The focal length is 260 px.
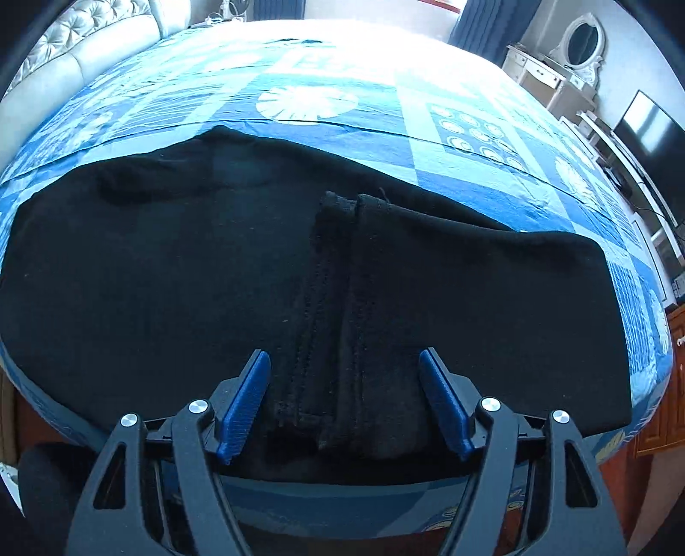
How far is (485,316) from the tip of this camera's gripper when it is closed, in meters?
0.08

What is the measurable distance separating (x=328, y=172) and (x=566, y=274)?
19.1cm

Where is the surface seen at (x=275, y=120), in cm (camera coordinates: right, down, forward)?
(-7.2, -17.1, 22.4)

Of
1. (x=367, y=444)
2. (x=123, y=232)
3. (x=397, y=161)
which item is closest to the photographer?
(x=367, y=444)

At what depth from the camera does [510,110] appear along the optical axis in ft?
1.32

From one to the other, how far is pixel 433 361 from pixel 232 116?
0.30 meters

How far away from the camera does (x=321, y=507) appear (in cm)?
9.9

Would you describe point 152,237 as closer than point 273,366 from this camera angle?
No

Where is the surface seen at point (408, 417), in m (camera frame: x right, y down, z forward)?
(0.026, 0.054, 0.098)

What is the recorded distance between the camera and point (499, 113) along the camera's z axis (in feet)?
1.18

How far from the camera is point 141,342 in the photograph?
0.10 meters

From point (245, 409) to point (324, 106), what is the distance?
0.30 m

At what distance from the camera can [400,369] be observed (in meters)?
0.11

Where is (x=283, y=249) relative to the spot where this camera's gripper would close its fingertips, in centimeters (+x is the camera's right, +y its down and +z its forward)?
(-3.5, -5.7, 0.9)

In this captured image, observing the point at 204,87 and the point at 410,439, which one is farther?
the point at 204,87

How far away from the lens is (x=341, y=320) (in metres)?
0.12

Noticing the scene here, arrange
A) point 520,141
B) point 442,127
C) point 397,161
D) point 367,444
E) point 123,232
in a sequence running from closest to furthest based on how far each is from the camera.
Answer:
point 367,444 < point 123,232 < point 397,161 < point 442,127 < point 520,141

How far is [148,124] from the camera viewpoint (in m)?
0.21

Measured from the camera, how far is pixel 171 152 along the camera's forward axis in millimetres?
158

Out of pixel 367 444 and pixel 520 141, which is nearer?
pixel 367 444

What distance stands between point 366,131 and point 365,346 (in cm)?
22.2

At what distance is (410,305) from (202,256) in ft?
0.38

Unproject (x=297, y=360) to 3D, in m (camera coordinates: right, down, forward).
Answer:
(-0.021, 0.032, 0.110)

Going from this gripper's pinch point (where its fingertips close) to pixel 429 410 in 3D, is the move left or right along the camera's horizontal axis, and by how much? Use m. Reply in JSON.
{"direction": "right", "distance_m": 0.035}

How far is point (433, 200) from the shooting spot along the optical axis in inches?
6.54

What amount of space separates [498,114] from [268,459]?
0.58 m

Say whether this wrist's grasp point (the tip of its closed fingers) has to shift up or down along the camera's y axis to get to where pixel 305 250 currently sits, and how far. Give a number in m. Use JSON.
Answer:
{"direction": "up", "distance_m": 0.056}
